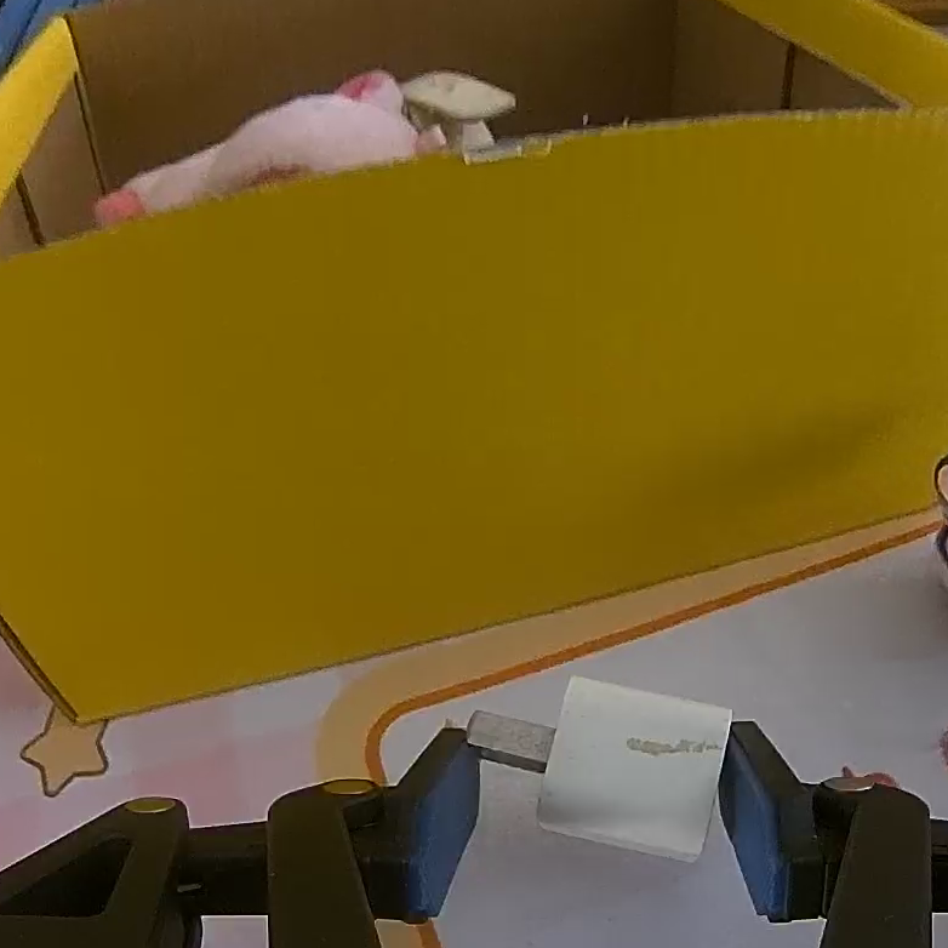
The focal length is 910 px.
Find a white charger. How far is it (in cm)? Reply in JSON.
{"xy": [634, 771], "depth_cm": 13.4}
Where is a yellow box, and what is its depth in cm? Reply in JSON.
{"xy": [483, 407], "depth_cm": 16.0}
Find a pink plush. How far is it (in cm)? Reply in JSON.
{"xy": [289, 159], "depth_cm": 18.9}
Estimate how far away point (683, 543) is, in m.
0.211
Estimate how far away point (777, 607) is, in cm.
21.6
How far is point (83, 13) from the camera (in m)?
0.238
